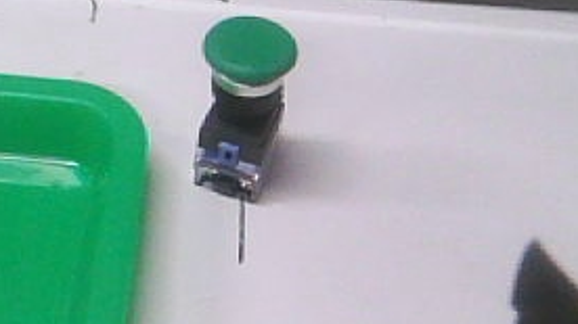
What width must the gripper clear to close on the green cap in centimeters? Just the number. Answer: 3.7
At what distance from the camera does the green cap appear in centimeters? Just the number. Answer: 40.9
